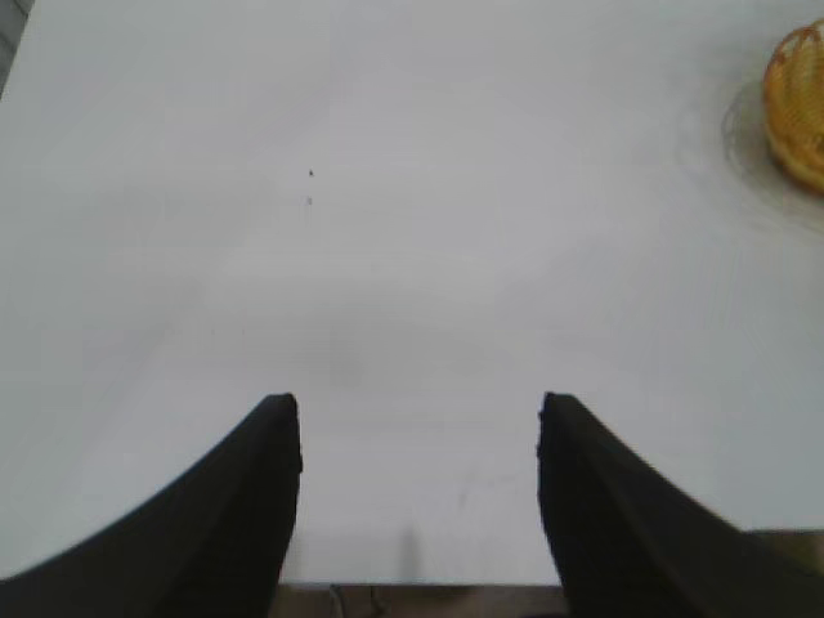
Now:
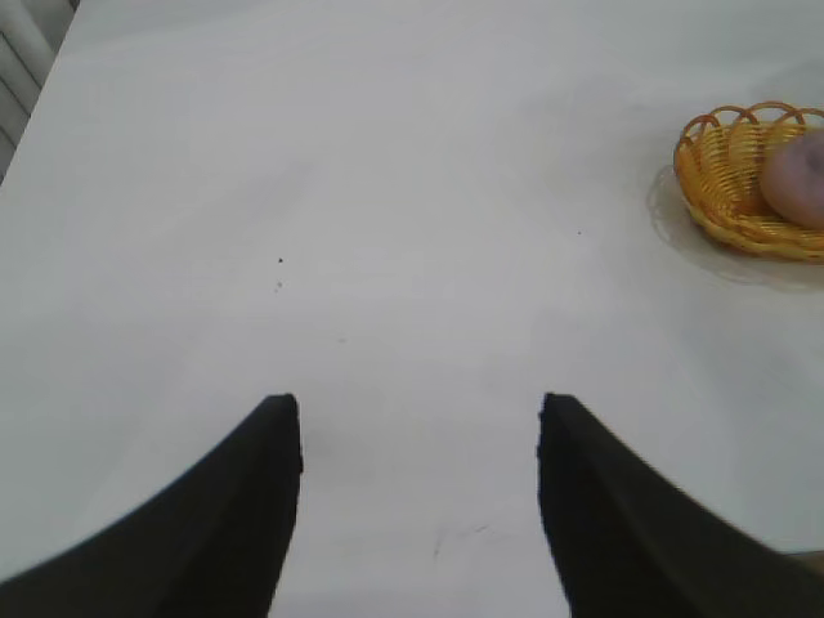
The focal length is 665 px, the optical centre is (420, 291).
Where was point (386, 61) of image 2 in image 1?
out of view
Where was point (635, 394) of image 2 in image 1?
[684, 348]
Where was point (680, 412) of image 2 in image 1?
[731, 372]
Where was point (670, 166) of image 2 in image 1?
[755, 86]
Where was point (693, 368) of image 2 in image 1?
[751, 324]
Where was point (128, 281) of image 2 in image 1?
[145, 182]
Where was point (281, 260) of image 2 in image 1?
[311, 174]
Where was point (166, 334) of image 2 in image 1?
[186, 244]
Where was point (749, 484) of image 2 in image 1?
[798, 456]
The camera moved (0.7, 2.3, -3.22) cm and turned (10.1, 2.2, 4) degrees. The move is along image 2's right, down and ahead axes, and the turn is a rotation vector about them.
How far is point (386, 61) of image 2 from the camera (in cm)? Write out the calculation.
Match in image 1: out of view, so can't triangulate
Estimated depth ≈ 54.7 cm
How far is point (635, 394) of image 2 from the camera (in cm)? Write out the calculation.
Match in image 1: (684, 348)
Lens distortion: small
Without the rotation = (684, 348) rotated by (-10.1, -2.2, -4) degrees = (669, 449)
Parallax in y = 449 − 394 = 55 px
Pixels from centre = 449 − 291 = 158 px
Depth = (focal length × move down − pixels from centre × move ahead) ÷ parallax = (665 × 2.3 − 158 × (-3.22)) ÷ 55 = (1529.5 − (-508.76)) ÷ 55 = 2038.26 ÷ 55 = 37.1 cm
